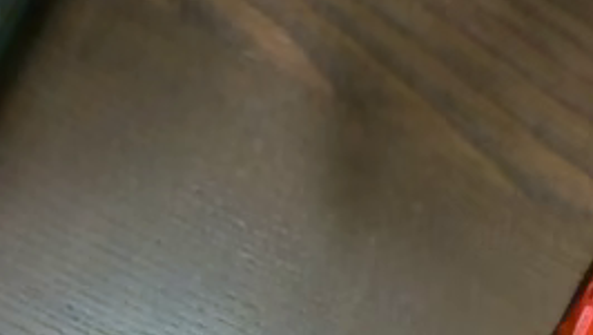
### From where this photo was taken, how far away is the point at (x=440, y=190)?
26.0 cm from the camera.

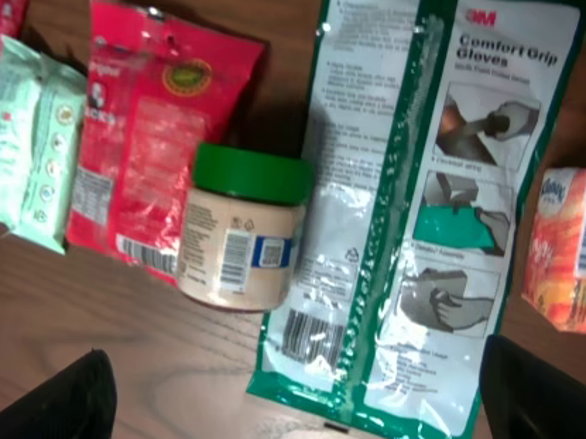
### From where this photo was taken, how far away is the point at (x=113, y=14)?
28.1 cm from the camera.

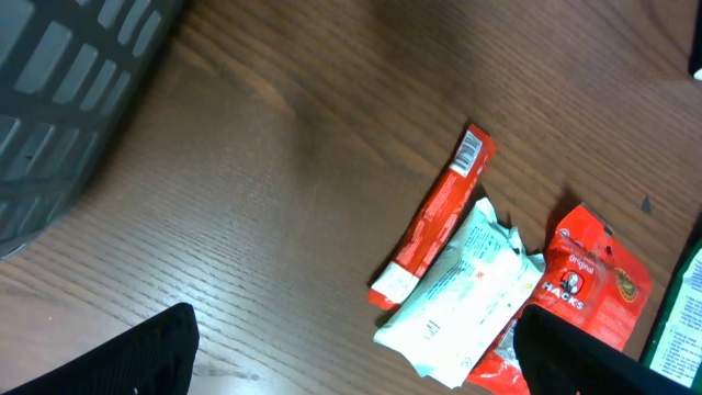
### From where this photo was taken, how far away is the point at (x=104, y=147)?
23.0 cm from the camera.

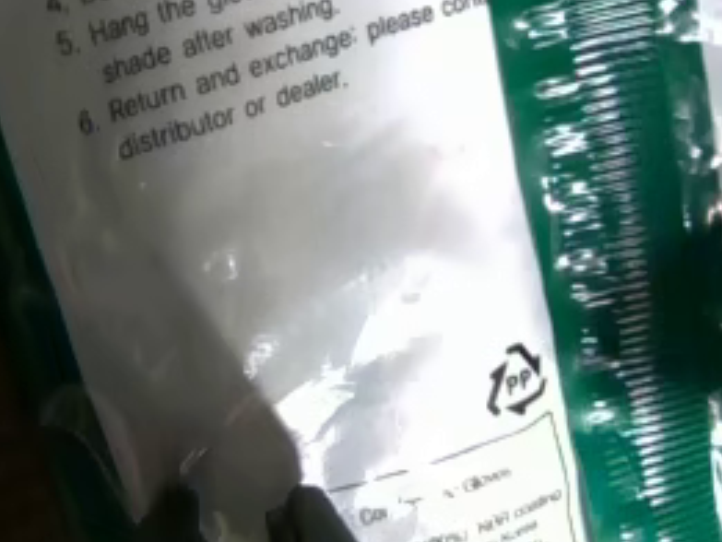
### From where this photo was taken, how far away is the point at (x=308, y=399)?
9.1 cm from the camera.

